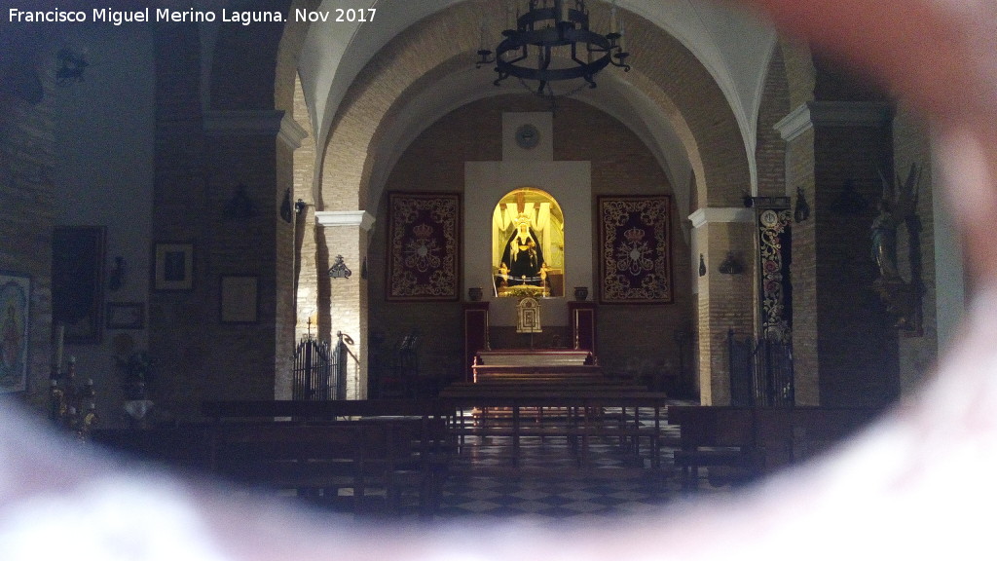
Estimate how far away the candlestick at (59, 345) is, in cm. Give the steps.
Edges: (60, 323), (57, 371)
Real size ~ 30.8 cm
Size in the image = sqrt((60 - 57)**2 + (371 - 323)**2) = 48 px
Focal length ~ 870 px
Distance = focal length * real size / size in the image = 870 * 30.8 / 48 = 558.2 cm
